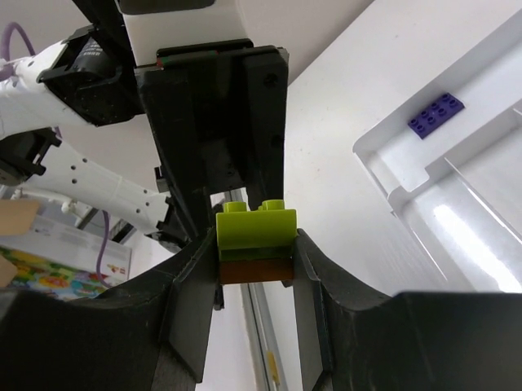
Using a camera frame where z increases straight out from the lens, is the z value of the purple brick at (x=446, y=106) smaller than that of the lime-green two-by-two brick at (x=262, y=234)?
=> no
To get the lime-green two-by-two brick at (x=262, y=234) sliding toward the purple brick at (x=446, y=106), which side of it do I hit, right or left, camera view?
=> left
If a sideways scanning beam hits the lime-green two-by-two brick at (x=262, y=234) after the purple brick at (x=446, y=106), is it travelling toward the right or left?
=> left
